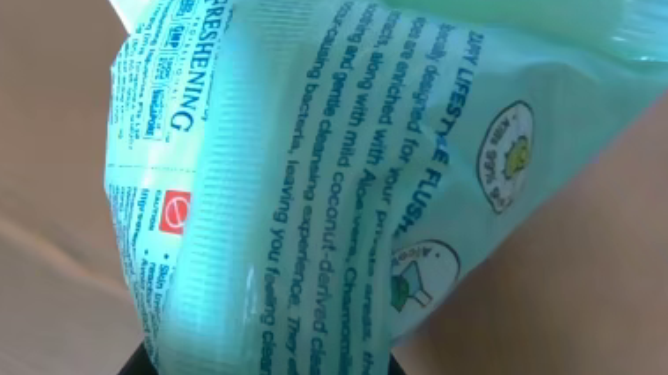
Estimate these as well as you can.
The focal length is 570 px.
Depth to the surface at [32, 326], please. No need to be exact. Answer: ~10 in
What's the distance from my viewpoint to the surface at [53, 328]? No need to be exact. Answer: ~10 in
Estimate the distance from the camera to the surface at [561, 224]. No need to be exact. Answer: ~11 in
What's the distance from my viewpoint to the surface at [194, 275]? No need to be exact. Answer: ~3 in
